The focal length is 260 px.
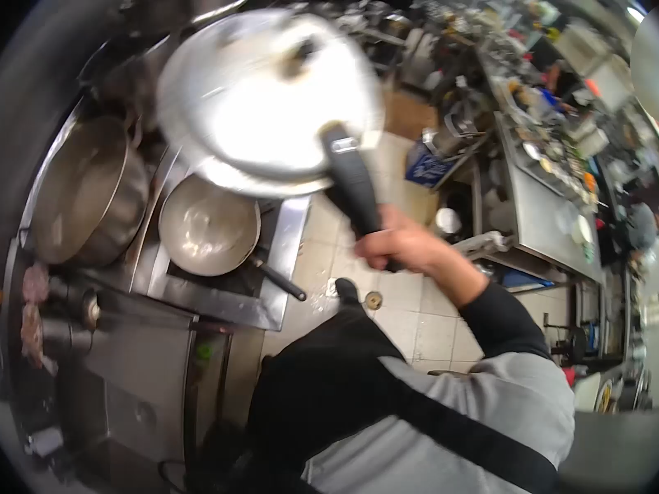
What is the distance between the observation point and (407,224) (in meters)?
0.297

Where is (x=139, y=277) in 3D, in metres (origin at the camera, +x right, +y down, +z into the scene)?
(-0.544, 0.085, 0.572)

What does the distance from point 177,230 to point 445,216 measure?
1.387m

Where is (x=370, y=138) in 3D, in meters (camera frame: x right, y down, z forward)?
(0.051, -0.138, 0.299)

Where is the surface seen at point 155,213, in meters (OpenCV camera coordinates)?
(-0.493, -0.096, 0.596)

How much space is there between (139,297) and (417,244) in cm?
79.5

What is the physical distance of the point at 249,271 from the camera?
0.670 meters

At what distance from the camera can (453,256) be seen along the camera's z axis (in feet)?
0.977

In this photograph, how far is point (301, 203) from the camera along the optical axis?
74.6 cm

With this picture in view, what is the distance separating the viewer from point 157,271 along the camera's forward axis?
2.106 feet

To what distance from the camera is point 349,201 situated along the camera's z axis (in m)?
0.283

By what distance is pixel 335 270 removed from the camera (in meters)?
1.496

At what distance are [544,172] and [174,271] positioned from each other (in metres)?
1.434

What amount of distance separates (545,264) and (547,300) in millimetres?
1086

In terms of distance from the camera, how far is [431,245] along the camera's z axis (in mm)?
290

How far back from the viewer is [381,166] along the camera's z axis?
1.564 metres
